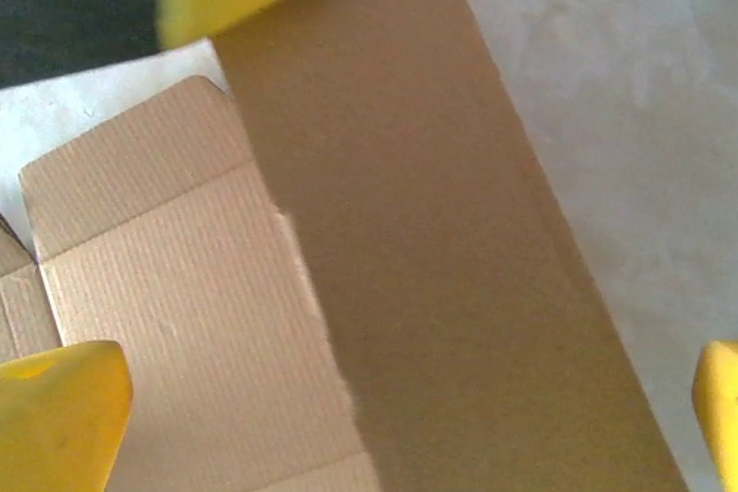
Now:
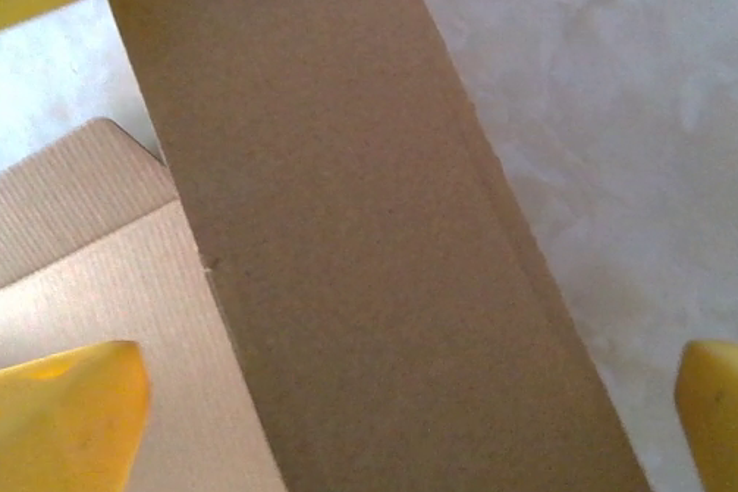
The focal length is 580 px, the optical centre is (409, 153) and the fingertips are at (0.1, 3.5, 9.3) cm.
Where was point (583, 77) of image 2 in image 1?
[550, 72]
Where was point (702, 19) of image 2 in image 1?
[640, 17]
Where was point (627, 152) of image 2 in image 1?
[593, 130]
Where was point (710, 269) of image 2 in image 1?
[673, 220]
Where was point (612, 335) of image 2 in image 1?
[603, 286]
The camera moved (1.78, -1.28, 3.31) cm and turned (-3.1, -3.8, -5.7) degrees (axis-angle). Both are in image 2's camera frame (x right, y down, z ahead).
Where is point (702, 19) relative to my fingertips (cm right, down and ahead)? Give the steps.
In image 1: (640, 17)
Lens distortion: small
With the camera's turn undone = (640, 17) rotated by (3.1, 3.8, 5.7) degrees = (704, 6)
Parallax in y = 6 - 19 = -13 px
Pixels from centre = 6 - 153 = -147 px
Depth = (focal length * move down - pixels from centre * move ahead) / parallax = (580 * (-1.28) - (-147) * 3.31) / (-13) = (-742.4 - (-486.57)) / (-13) = -255.83 / (-13) = 19.7 cm
Right of the camera = (x - centre x) * depth / focal length = (702 - 409) * 19.7 / 580 = 10.0 cm
Down from the camera = (y - centre y) * depth / focal length = (19 - 153) * 19.7 / 580 = -4.6 cm
Offset = (right, down, depth) - fingertips = (10.0, -4.6, 19.7) - (0.1, 3.5, 9.3) = (9.9, -8.1, 10.4) cm
Would the fingertips close on that exact spot? no
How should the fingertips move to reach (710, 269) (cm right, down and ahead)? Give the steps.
In image 1: (673, 220)
Lens distortion: small
With the camera's turn undone = (673, 220) rotated by (3.1, 3.8, 5.7) degrees = (712, 219)
Parallax in y = 219 - 269 = -50 px
Pixels from centre = 219 - 153 = 66 px
Depth = (focal length * move down - pixels from centre * move ahead) / parallax = (580 * (-1.28) - 66 * 3.31) / (-50) = (-742.4 - 218.46) / (-50) = -960.86 / (-50) = 19.2 cm
Right of the camera = (x - centre x) * depth / focal length = (710 - 409) * 19.2 / 580 = 10.0 cm
Down from the camera = (y - centre y) * depth / focal length = (269 - 153) * 19.2 / 580 = 3.8 cm
Offset = (right, down, depth) - fingertips = (10.0, 3.8, 19.2) - (0.1, 3.5, 9.3) = (9.9, 0.3, 9.9) cm
Would the fingertips close on that exact spot? no
